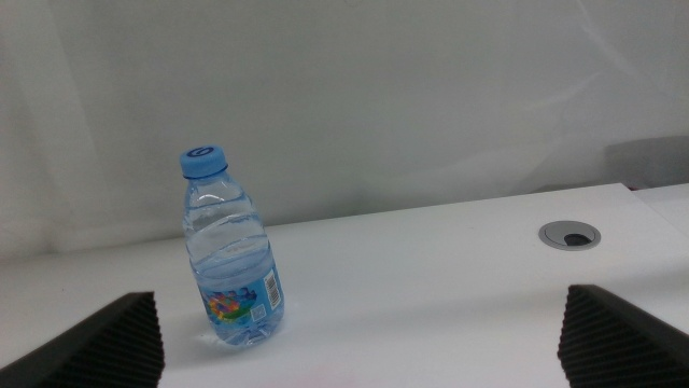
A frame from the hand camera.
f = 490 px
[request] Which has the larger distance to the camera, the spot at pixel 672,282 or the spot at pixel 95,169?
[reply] spot at pixel 95,169
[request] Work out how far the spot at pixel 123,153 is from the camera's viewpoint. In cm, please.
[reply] 55.8
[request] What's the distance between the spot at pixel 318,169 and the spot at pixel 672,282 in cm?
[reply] 36.8
